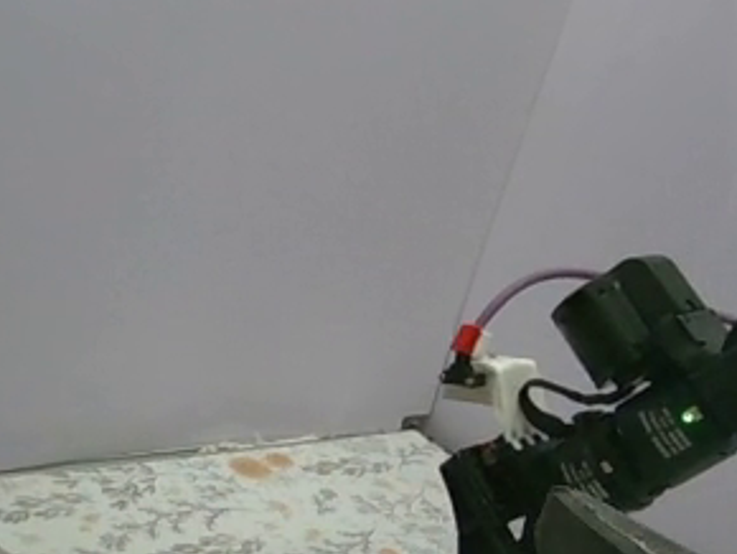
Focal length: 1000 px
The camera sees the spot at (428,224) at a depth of 41.4 inches.
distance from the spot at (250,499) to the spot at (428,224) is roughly 13.8 inches
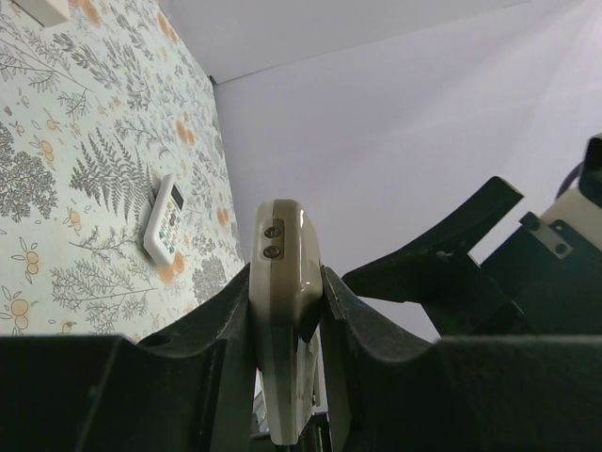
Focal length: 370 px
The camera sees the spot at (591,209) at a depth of 7.7 inches.
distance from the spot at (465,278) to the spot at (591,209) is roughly 3.1 inches
